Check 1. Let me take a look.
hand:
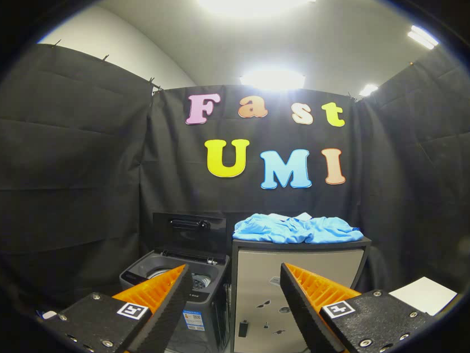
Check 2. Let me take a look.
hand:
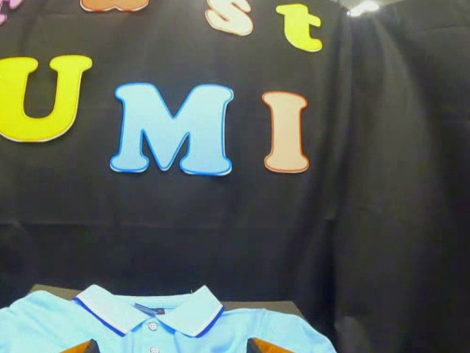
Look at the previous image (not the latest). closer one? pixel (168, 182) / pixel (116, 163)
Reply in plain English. Of the two, pixel (168, 182) and pixel (116, 163), the one nearest the camera is pixel (116, 163).
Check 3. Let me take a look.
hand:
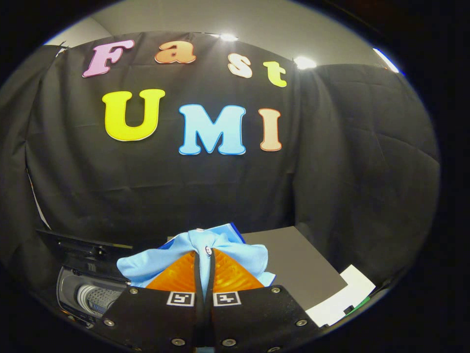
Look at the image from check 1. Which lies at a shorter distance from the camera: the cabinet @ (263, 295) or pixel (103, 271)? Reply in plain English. Of pixel (103, 271) and the cabinet @ (263, 295), the one nearer the lens is the cabinet @ (263, 295).
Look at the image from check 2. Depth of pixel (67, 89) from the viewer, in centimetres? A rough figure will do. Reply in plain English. The image puts pixel (67, 89) at a depth of 78 cm.
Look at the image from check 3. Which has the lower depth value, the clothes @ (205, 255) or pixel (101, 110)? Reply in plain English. Of the clothes @ (205, 255) and pixel (101, 110), nearest the camera position is the clothes @ (205, 255).
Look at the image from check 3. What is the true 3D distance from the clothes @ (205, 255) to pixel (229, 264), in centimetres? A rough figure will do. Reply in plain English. The clothes @ (205, 255) and pixel (229, 264) sit about 2 cm from each other.
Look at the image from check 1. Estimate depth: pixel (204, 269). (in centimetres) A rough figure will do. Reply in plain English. Pixel (204, 269) appears at a camera distance of 68 cm.
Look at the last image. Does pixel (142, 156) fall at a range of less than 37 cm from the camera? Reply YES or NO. NO
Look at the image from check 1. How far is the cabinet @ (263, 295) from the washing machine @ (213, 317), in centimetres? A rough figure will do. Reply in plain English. The estimated distance from the washing machine @ (213, 317) to the cabinet @ (263, 295) is 23 cm.
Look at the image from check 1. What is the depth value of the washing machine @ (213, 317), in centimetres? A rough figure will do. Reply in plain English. The distance between the lens and the washing machine @ (213, 317) is 46 cm.
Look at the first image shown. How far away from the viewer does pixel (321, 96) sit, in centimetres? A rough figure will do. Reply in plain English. The camera depth at pixel (321, 96) is 135 cm.
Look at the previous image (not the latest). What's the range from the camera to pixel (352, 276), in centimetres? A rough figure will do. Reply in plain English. The camera is separated from pixel (352, 276) by 93 cm.
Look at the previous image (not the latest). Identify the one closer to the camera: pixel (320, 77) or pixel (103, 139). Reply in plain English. In the depth comparison of pixel (320, 77) and pixel (103, 139), the closer one is pixel (103, 139).
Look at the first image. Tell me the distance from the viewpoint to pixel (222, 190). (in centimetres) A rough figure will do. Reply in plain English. Seen from the camera, pixel (222, 190) lies at a depth of 129 cm.
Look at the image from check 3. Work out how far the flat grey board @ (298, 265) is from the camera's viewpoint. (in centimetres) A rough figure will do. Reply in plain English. The camera is separated from the flat grey board @ (298, 265) by 29 cm.
